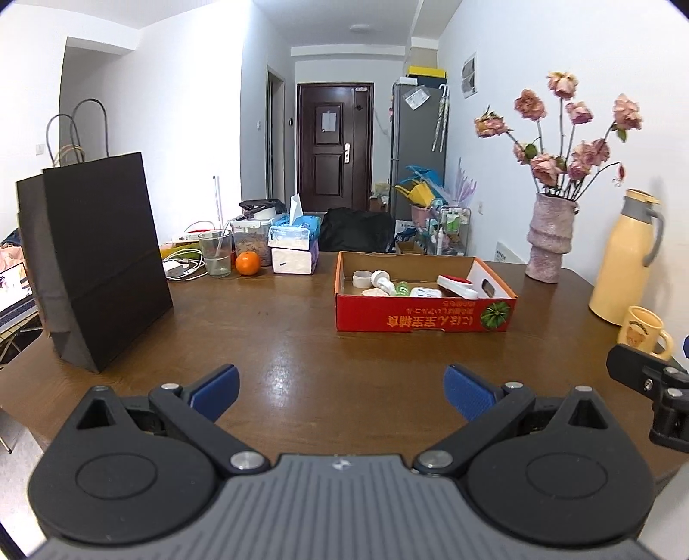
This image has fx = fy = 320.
From the look of it, point (181,277) is 755 mm from the camera.
Between point (596,346) and point (326,188), the distance is 4852 mm.
In the real scene, point (178,288) and point (133,186) are separated by 292 mm, point to point.
Of point (391,194) and point (389,91), the one with the larger depth is point (389,91).
The distance between the lens and point (326,188) is 4961 mm.
Measured from the camera, the farther of point (178,288) and point (596,346) is point (178,288).
Point (133,186) appears at a camera distance of 479 mm.
